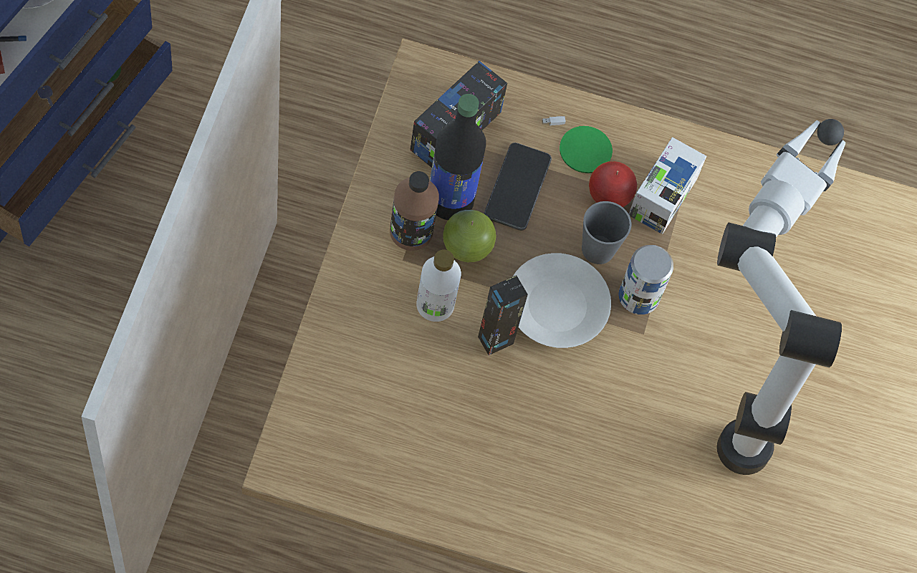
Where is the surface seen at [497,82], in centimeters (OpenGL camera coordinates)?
(6.3, 32.7, -311.5)

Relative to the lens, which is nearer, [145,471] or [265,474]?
[265,474]

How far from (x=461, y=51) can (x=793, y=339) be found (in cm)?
178.2

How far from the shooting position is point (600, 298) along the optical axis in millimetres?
3052

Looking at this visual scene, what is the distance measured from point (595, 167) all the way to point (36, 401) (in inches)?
50.42

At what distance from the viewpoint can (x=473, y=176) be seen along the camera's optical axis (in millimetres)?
2993

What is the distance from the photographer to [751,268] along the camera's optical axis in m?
2.70

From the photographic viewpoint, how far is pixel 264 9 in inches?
123.84

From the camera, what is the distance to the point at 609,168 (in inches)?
121.79

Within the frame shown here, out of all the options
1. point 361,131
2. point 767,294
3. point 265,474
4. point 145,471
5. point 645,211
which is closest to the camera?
point 767,294

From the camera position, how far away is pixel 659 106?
4204 mm

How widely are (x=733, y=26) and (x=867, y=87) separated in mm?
324

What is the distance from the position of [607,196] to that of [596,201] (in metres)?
0.03

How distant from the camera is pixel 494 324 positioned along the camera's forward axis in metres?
2.91

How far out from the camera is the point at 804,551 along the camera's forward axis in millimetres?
2917

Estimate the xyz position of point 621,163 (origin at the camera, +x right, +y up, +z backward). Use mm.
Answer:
(261, 197, -3109)

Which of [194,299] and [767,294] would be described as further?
[194,299]
